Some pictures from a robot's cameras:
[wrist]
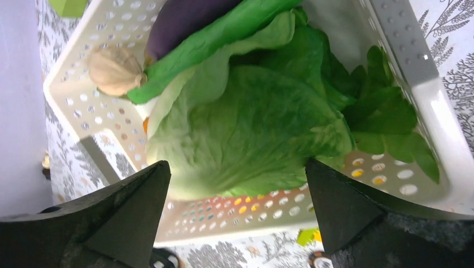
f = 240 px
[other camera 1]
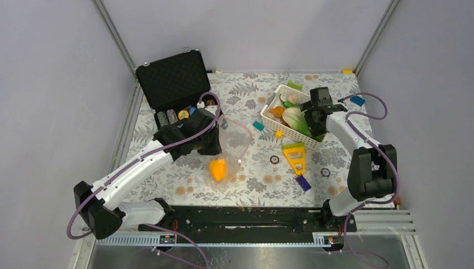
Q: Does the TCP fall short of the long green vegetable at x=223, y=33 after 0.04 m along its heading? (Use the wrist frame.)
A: yep
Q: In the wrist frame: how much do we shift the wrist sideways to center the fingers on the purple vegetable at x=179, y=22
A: 0.046 m to the left to line up with the purple vegetable at x=179, y=22.
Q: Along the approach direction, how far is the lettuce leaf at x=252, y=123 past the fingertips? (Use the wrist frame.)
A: About 0.008 m, forward only.
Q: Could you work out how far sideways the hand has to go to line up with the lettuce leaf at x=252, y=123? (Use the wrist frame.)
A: It's 0.008 m to the right.
